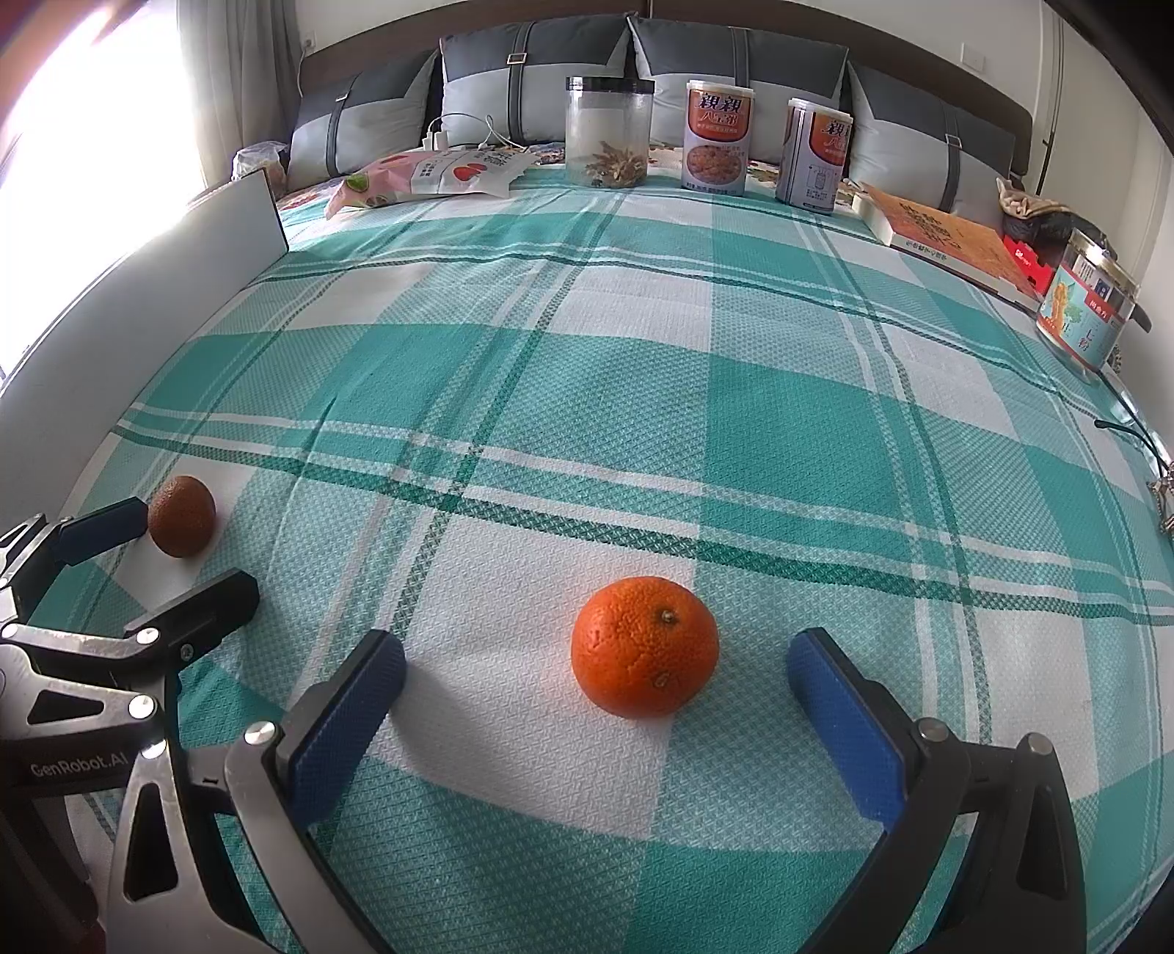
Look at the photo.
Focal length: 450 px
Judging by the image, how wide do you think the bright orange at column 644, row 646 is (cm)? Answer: 3.2
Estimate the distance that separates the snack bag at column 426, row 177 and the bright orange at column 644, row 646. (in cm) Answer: 45.3
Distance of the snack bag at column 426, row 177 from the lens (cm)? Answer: 32.9
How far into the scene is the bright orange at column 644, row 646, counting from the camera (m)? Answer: 0.086
